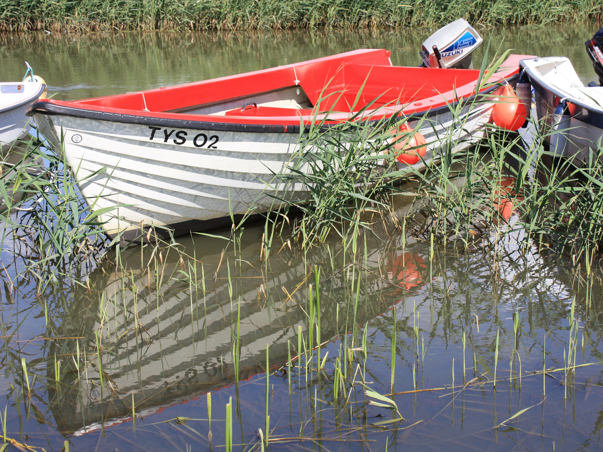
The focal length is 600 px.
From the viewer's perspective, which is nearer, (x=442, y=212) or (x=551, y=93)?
(x=442, y=212)

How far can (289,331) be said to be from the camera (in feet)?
10.2

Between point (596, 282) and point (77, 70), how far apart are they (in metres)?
9.89

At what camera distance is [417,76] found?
225 inches

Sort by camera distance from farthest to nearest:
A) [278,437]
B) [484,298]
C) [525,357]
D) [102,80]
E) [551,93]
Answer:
[102,80] > [551,93] > [484,298] > [525,357] > [278,437]

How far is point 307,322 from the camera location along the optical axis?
3.17 m

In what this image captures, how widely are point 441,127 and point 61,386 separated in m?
3.68

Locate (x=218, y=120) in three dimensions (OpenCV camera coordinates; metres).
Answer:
(-0.52, -0.67, 3.76)

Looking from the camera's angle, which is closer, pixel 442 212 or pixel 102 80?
pixel 442 212

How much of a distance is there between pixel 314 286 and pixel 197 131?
4.00ft

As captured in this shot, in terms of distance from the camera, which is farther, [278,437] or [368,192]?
[368,192]

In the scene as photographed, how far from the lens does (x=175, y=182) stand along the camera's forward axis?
396 cm

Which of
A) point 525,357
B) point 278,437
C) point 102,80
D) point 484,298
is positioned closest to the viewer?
point 278,437

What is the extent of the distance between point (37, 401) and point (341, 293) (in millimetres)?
1653

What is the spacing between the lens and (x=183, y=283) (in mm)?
3630

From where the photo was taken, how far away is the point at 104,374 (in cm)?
271

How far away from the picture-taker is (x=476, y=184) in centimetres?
400

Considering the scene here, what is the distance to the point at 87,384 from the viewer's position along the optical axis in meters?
2.63

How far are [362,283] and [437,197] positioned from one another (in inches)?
31.4

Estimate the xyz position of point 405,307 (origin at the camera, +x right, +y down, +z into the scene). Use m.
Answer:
(0.56, 0.45, 3.25)

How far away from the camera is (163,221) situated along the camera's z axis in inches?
163

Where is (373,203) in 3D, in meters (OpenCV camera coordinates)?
(0.54, -0.17, 4.46)

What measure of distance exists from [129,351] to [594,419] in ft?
6.77
